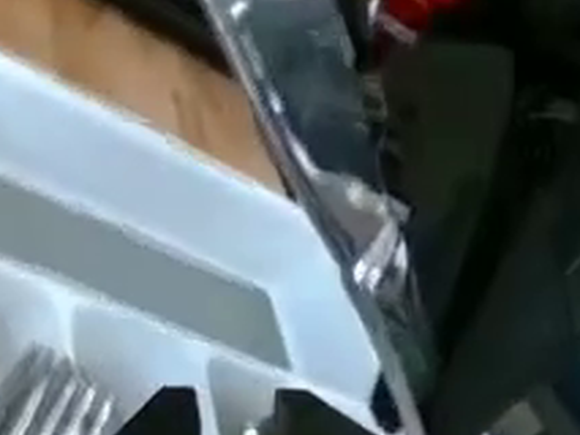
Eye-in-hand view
How far back from the lens is point (339,284)? Reply in plain English.
Answer:
I'd say 47.1 cm.
Of the two, point (499,311) and point (77,142), which is closest to the camera? Reply in plain English.
Answer:
Point (499,311) is closer.
Would you say point (183,256) is behind point (36,14), depth-wise, from the camera's view? True or false?
Answer:
False.
What's the distance from my viewpoint to point (461,224)? Reply in plain English.
Answer:
Its depth is about 18.3 cm.
depth from camera for point (456,338)
Reply in plain English.
Answer:
I'd say 17.0 cm.
